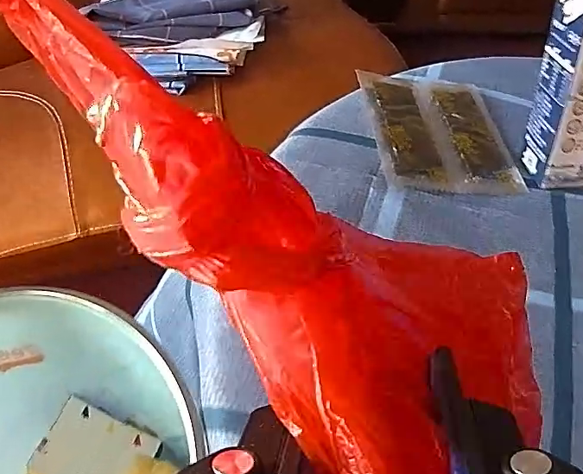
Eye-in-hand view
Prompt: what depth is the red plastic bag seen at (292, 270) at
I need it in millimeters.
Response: Approximately 98 millimeters.

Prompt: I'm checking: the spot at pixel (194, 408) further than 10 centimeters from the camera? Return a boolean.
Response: True

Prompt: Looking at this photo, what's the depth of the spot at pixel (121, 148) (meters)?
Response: Approximately 0.094 meters.

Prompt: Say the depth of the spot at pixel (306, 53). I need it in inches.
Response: Approximately 36.7 inches.

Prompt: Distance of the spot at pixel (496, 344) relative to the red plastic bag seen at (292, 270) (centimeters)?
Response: Approximately 5.5 centimeters.

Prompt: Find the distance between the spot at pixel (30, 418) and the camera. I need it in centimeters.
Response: Approximately 33.0 centimeters.

